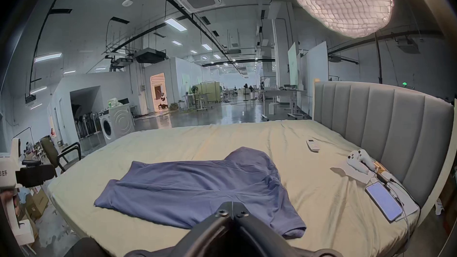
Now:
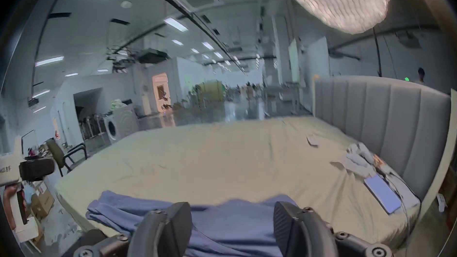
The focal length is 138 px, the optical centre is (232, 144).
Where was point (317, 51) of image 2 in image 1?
[317, 55]
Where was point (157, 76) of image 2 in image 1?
[155, 76]
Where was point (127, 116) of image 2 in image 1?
[123, 116]
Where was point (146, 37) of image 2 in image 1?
[145, 37]
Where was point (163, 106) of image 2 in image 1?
[160, 106]
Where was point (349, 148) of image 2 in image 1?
[350, 155]
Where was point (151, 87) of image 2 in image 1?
[148, 87]
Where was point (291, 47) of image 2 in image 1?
[291, 50]
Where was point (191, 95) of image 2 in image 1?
[188, 96]
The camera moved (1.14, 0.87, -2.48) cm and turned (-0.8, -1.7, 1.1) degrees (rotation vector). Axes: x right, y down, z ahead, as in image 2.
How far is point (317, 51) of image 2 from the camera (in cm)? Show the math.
In image 1: (317, 55)
Lens distortion: too large to triangulate
Depth: about 219.4 cm
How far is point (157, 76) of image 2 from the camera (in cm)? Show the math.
In image 1: (155, 76)
Lens distortion: too large to triangulate
Depth: about 633.9 cm
